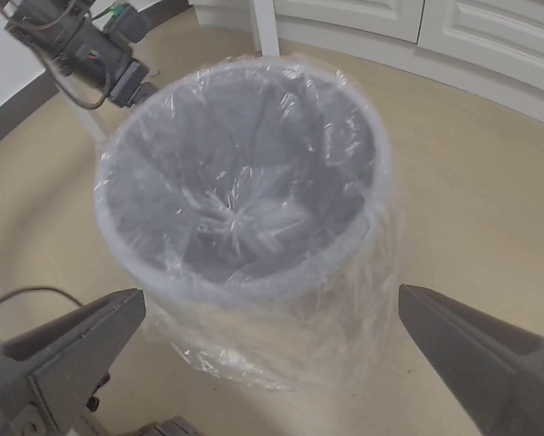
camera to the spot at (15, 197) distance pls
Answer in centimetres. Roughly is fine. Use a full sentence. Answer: The distance from the camera to the spot at (15, 197) is 54 centimeters.
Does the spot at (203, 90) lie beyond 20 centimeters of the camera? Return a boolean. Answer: true
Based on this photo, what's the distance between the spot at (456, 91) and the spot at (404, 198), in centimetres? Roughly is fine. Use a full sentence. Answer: The distance from the spot at (456, 91) to the spot at (404, 198) is 34 centimeters.
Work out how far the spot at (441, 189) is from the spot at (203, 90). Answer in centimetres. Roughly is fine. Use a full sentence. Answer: The direct distance between the spot at (441, 189) and the spot at (203, 90) works out to 40 centimeters.
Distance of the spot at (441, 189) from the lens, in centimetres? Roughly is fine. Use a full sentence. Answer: The z-distance from the camera to the spot at (441, 189) is 42 centimeters.
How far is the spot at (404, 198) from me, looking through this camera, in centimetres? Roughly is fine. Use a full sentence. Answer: The distance between the lens and the spot at (404, 198) is 42 centimeters.
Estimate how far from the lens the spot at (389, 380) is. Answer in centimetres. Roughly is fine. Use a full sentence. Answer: The spot at (389, 380) sits 31 centimeters from the camera.
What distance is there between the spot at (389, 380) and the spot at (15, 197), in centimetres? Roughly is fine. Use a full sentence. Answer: The vector from the spot at (389, 380) to the spot at (15, 197) has a length of 84 centimeters.
